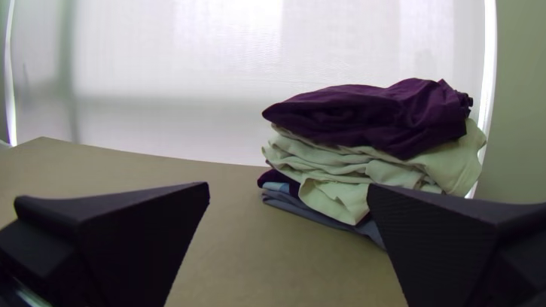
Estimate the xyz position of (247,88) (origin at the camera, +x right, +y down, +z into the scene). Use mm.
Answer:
(-63, -157, 614)

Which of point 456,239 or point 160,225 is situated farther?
point 160,225

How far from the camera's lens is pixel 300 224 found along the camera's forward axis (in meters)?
0.36

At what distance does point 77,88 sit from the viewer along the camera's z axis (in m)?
0.68

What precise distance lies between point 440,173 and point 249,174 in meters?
0.37

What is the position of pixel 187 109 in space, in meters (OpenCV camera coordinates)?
(-0.227, -0.111, 0.647)

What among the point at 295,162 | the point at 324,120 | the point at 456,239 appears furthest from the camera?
the point at 295,162

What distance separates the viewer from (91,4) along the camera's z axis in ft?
1.90

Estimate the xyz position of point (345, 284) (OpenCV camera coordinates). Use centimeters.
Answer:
(7.4, 14.2, 24.5)

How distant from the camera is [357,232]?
33.7 cm

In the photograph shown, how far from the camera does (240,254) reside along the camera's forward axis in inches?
11.59

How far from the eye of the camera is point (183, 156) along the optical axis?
688 millimetres

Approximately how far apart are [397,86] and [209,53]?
0.45 m

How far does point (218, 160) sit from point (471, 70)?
74.1cm

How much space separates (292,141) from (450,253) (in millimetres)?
343

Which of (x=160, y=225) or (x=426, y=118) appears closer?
(x=160, y=225)

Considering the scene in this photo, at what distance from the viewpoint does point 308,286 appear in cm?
24.6

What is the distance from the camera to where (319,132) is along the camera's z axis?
34.3 cm

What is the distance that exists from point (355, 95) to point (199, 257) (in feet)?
0.93

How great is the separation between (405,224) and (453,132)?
22.8 cm

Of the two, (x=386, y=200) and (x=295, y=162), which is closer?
(x=386, y=200)

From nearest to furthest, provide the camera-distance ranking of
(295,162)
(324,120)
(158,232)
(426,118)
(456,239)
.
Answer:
(456,239)
(158,232)
(426,118)
(324,120)
(295,162)

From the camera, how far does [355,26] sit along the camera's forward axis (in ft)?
1.76
